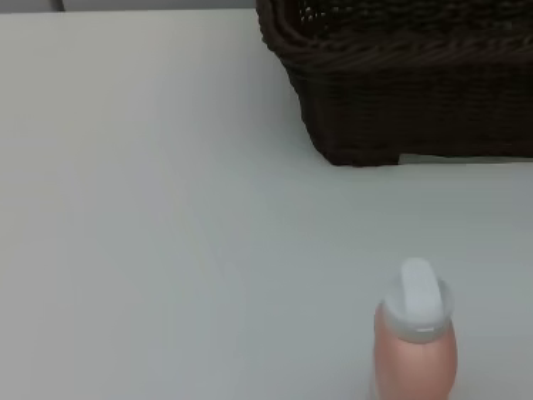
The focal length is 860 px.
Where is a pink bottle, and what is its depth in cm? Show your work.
Position in the image: (412, 380)
Endpoints: (374, 369), (455, 376)
Size in the image = sqrt((455 - 374)^2 + (376 - 369)^2) = 81 px
Real size: about 3.4 cm
Depth = focal length * real size / size in the image = 860 * 3.4 / 81 = 36.1 cm
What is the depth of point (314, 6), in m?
0.604
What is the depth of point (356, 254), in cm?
49.4
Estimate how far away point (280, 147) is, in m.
0.548
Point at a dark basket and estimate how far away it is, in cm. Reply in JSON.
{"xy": [420, 46], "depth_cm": 45.1}
